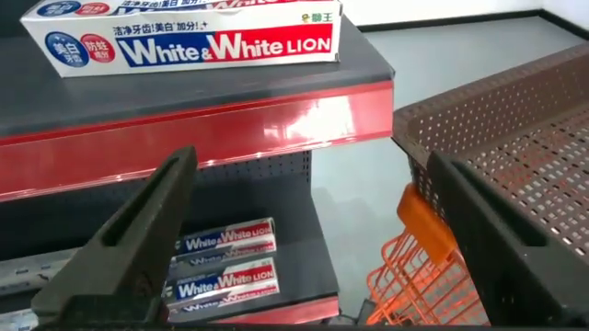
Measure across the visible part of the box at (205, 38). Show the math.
Physical size ≈ 21.4 cm
Edge pixels: (34, 38), (339, 38)
Size in pixels = 339 - 34 = 305 px
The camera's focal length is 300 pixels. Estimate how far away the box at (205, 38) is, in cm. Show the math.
Depth = focal length · physical size / size in pixels = 300 · 21.4 / 305 = 21.0 cm
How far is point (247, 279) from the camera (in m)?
0.49
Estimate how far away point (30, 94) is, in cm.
21.6
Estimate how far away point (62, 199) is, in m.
0.64
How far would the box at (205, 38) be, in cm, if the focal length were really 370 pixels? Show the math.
Depth = focal length · physical size / size in pixels = 370 · 21.4 / 305 = 26.0 cm
